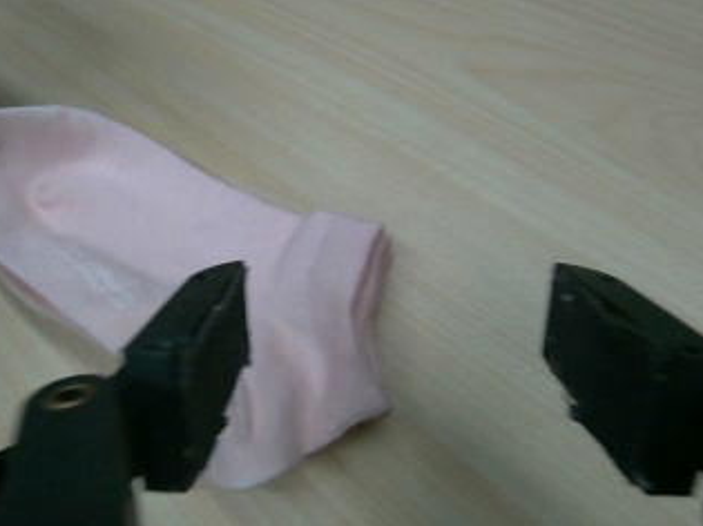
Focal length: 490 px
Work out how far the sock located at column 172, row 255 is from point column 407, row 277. 92 mm.
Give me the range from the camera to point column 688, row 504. 127 mm.
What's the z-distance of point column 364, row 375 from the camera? 155 mm.
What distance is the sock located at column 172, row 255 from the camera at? 191 mm.
